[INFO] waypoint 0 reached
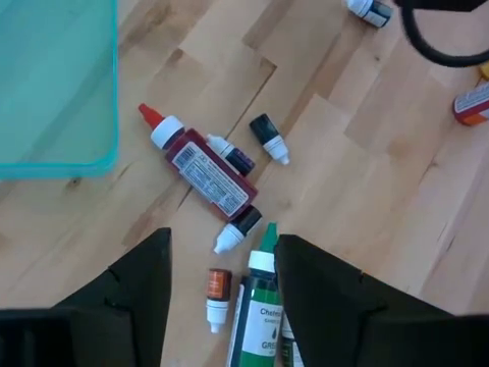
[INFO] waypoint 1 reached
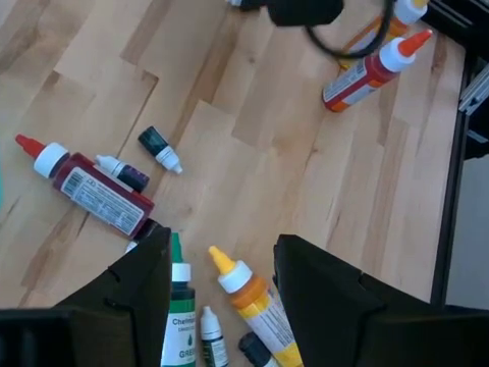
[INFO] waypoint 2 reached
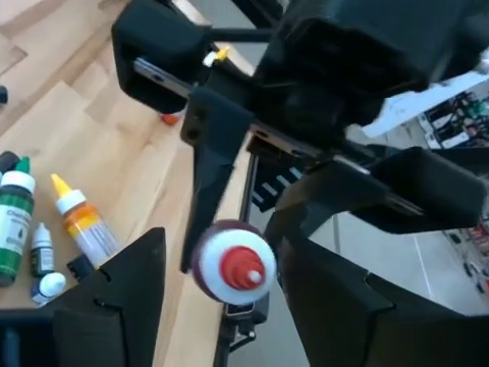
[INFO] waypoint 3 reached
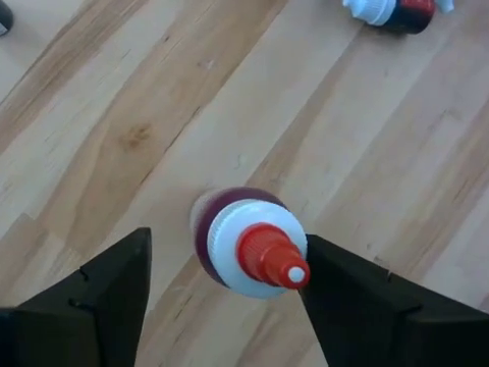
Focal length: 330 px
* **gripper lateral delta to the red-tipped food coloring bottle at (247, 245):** right by 3 mm
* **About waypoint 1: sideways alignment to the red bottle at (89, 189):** left by 93 mm
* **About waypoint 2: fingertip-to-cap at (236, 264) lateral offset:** right by 4 mm
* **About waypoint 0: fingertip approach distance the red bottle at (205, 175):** 149 mm
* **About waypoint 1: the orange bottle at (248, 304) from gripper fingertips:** 179 mm
